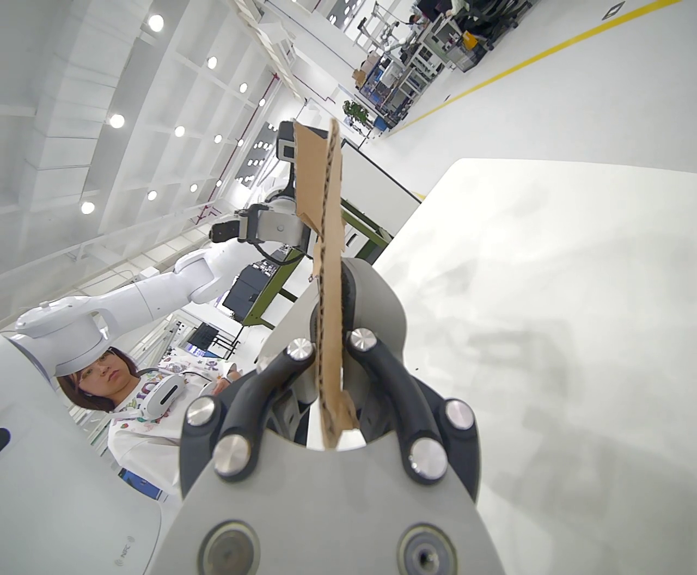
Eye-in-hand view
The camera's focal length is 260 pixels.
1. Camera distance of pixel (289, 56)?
17.2 ft
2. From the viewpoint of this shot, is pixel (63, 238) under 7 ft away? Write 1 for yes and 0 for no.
0
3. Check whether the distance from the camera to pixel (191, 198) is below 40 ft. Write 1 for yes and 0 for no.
1
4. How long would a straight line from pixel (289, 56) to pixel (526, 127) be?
19.0 ft
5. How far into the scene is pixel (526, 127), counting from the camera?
4.5 ft
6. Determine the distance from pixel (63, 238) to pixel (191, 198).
8.9 ft
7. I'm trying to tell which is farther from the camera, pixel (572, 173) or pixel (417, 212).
pixel (417, 212)
